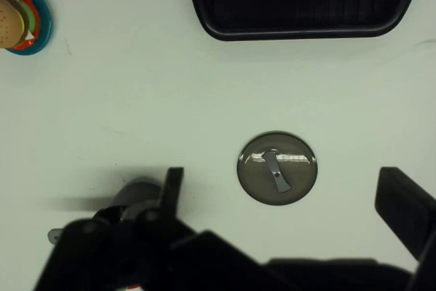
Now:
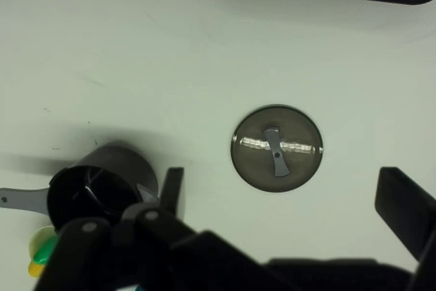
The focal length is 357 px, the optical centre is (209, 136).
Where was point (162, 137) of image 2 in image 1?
hidden
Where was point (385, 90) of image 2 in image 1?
[364, 109]
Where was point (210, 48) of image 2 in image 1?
[208, 92]
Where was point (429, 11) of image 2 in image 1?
[391, 38]
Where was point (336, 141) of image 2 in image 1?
[328, 156]
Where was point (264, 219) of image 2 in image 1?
[275, 229]
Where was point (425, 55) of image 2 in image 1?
[395, 74]
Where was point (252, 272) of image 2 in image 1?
on the gripper
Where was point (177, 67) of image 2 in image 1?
[182, 110]
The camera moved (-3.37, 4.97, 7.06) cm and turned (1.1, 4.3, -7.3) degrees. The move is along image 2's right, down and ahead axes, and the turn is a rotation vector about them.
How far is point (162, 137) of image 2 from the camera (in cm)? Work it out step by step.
Match in image 1: hidden, so can't triangulate
Depth ≈ 45.9 cm
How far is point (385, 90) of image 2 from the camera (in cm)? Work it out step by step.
Match in image 1: (364, 109)
Lens distortion: small
Without the rotation = (364, 109) rotated by (-1.1, -4.3, 7.3) degrees = (335, 134)
Shift in x = 335 − 385 = -50 px
Pixels from centre = 335 − 209 = 126 px
Depth = (focal length × move right − pixels from centre × move ahead) / shift = (357 × (-3.37) − 126 × 7.06) / (-50) = (-1203.09 − 889.56) / (-50) = -2092.65 / (-50) = 41.9 cm
